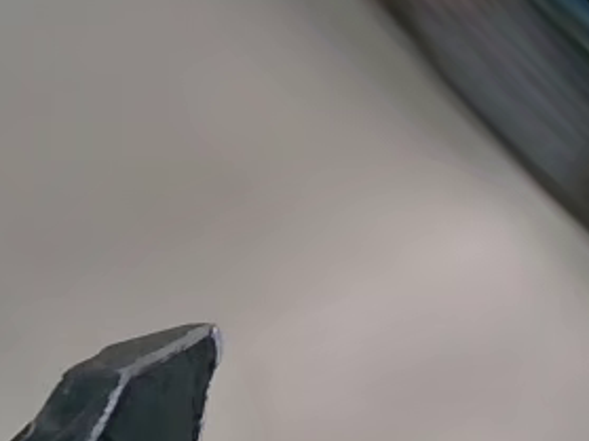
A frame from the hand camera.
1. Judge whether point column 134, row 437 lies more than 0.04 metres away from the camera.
yes
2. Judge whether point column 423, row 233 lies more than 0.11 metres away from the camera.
yes
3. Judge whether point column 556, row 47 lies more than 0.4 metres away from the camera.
no
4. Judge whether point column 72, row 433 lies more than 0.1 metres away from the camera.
no
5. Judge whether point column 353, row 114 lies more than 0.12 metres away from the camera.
yes
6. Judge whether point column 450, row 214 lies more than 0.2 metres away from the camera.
no
